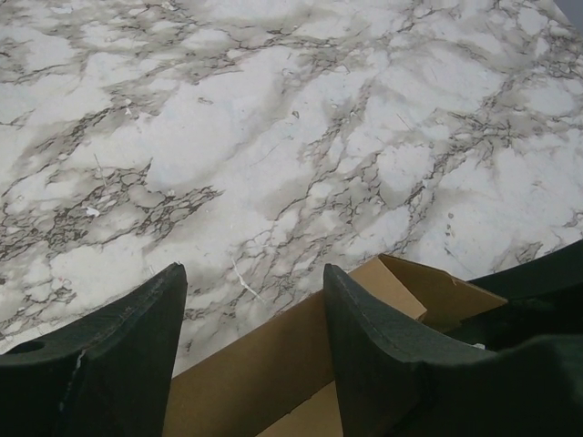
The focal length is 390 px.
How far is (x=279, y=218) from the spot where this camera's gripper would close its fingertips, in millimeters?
160

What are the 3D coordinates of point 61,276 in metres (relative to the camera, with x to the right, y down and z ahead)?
(-0.147, 0.037, 0.244)

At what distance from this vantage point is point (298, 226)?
0.310m

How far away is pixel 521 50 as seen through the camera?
0.490 metres

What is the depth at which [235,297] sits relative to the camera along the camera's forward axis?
10.82 inches

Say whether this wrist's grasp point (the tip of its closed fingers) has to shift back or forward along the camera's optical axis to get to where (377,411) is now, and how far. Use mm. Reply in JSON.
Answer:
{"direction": "back", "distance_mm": 71}

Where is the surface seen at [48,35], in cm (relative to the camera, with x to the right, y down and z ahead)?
(-19.1, -14.4, 30.0)

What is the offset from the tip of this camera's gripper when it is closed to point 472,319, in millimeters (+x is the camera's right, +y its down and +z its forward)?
(108, 32, 60)

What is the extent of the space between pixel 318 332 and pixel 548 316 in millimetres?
115

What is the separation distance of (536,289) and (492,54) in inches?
15.22

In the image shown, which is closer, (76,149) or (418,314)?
(418,314)

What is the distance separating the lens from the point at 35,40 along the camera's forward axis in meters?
0.295

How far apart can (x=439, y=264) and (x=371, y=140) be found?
0.408 feet

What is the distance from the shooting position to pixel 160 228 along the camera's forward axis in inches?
10.82

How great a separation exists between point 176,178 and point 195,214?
3.1cm

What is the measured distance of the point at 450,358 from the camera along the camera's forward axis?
6.4cm

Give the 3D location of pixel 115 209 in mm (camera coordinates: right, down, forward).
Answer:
(-123, -6, 269)

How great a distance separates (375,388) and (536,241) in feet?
1.232

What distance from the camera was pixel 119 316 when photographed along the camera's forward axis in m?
0.091

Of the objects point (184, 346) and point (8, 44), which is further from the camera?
point (8, 44)

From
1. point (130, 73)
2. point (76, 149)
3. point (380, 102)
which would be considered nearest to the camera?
point (76, 149)

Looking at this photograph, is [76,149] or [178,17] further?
[178,17]

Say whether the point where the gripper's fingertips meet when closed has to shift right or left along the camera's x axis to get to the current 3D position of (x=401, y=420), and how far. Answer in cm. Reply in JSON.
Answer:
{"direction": "right", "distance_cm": 3.2}

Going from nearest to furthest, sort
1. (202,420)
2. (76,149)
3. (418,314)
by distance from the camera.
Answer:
(202,420) < (418,314) < (76,149)

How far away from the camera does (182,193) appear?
0.290 metres

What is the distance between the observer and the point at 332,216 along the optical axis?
323 mm

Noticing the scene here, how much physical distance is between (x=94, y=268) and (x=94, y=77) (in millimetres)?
152
